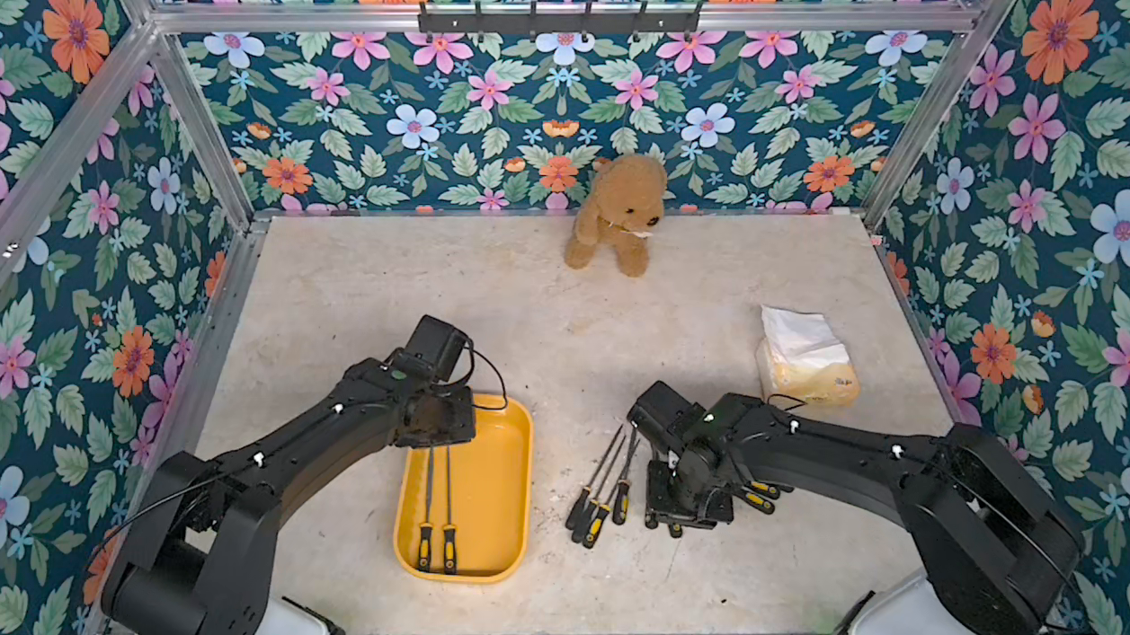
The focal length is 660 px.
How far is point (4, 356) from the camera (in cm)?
72.4
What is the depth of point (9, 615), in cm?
72.5
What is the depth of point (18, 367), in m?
0.743
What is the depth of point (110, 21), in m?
0.895
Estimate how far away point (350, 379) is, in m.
0.634
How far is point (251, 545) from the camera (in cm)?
43.7
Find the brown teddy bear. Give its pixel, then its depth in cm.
(622, 209), 101.8 cm
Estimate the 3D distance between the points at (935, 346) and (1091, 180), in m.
0.379
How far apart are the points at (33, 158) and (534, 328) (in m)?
0.698
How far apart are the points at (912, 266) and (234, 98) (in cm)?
119.0
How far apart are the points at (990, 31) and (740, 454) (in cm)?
78.2
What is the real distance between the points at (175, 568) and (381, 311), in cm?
67.2
